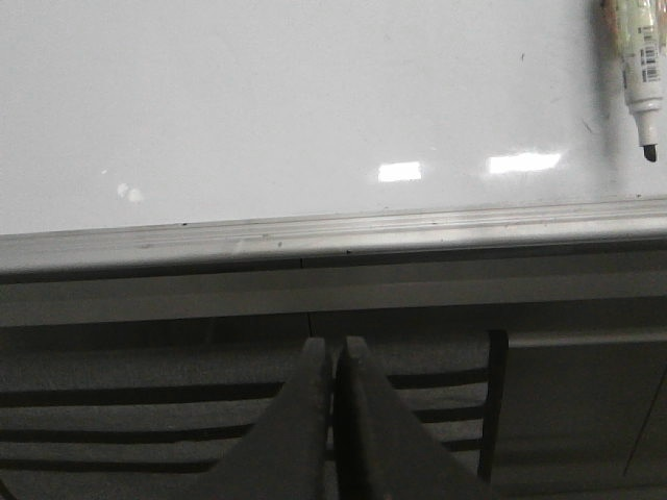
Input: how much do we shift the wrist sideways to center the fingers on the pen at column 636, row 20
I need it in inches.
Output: Right 5.2 inches.
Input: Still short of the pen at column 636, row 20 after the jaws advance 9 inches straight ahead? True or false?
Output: False.
